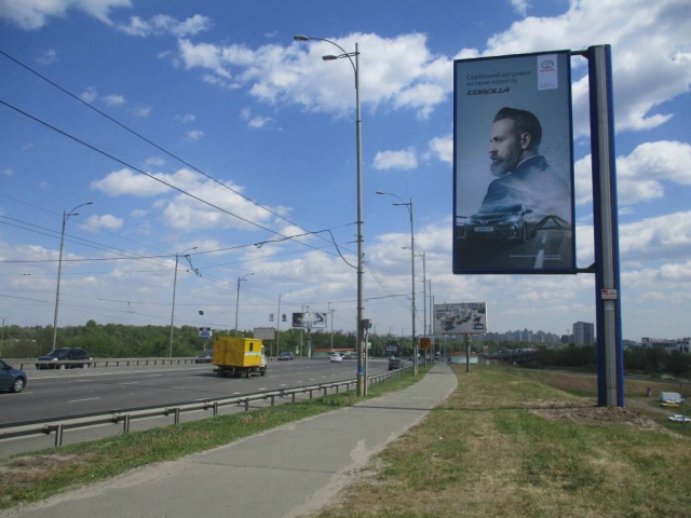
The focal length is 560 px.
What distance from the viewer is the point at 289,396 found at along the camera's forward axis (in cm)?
2345

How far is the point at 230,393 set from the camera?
2473 centimetres

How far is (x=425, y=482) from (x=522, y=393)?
18905mm

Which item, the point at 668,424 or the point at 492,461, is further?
the point at 668,424

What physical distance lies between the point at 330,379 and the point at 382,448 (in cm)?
2824

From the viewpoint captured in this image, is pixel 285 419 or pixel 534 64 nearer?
pixel 285 419

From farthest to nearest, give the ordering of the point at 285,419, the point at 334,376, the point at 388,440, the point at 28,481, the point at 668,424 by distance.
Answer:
the point at 334,376, the point at 668,424, the point at 285,419, the point at 388,440, the point at 28,481

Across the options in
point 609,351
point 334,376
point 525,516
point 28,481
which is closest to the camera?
point 525,516

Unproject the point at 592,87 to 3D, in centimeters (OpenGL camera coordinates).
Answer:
(864, 599, -1964)

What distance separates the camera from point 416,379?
131ft

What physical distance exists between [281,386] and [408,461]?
73.1 ft

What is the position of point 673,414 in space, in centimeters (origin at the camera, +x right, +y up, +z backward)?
(2482, -1182, -4250)

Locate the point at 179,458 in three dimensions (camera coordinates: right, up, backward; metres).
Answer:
(-2.69, -3.23, -9.11)

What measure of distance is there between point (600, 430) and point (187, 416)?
1123 centimetres

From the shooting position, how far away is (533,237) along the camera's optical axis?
764 inches

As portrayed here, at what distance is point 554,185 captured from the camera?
1941 centimetres

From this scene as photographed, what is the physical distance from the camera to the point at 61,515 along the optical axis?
5.97 meters

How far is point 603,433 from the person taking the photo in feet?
40.5

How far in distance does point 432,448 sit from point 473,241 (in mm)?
10800

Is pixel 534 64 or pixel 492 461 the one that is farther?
pixel 534 64

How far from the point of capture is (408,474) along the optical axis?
8.20m

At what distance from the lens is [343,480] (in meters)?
7.86

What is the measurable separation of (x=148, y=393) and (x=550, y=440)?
17716 millimetres
